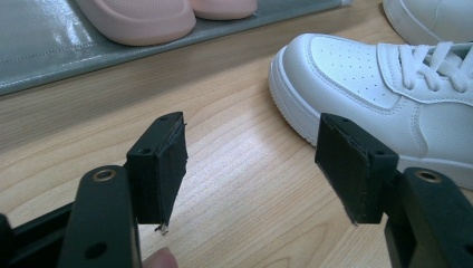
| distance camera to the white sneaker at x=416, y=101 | 17.3 cm |
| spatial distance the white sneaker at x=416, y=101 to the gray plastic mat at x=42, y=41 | 29.2 cm |
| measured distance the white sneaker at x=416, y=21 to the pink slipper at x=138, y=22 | 37.5 cm |
